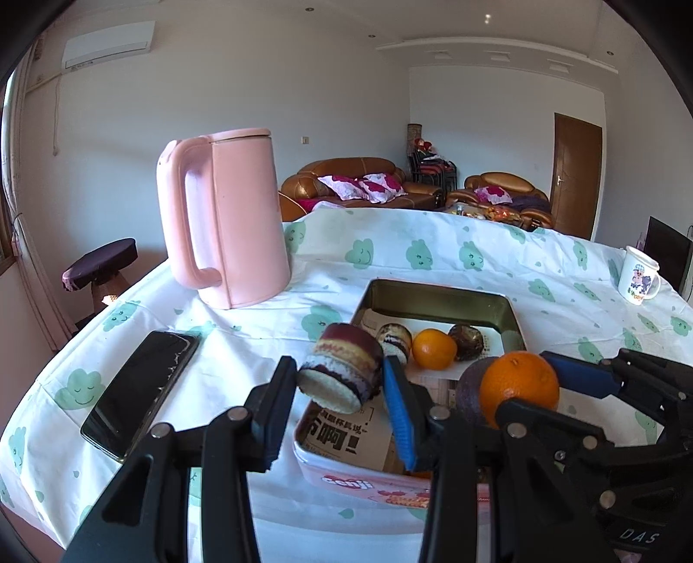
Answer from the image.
what is distance of the point at (263,198) to the camera
Measure in cm. Number only. -> 29
what is distance of the pink kettle near (229,217) to the camera
Measure in cm. Number only. -> 27
what is distance of the point at (420,191) to the camera
Measure in cm. Number only. -> 332
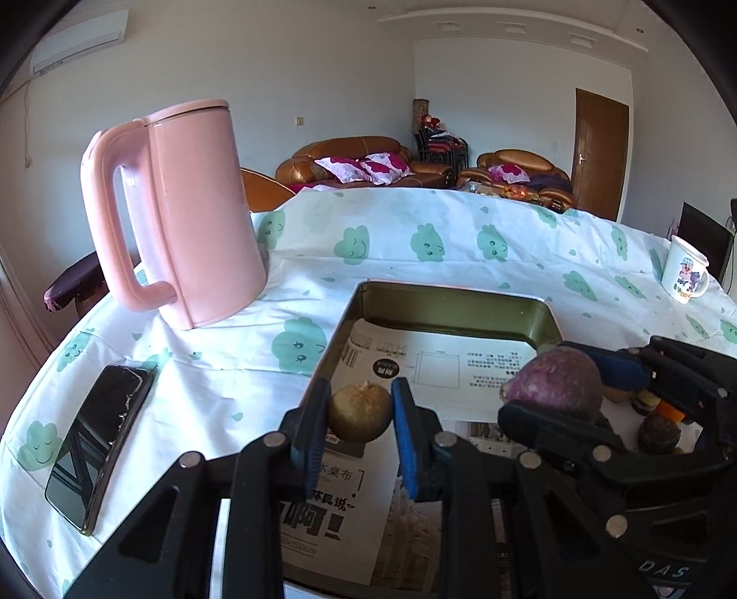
what is distance of the pink kettle near (184,212) to the camera
Measure in cm. Number only. -> 20
what is distance of the paper-lined tin near (453,307) to the camera
Measure in cm. Number only. -> 21
what is distance of the table near (414,231) to the camera
Measure in cm. Number only. -> 36
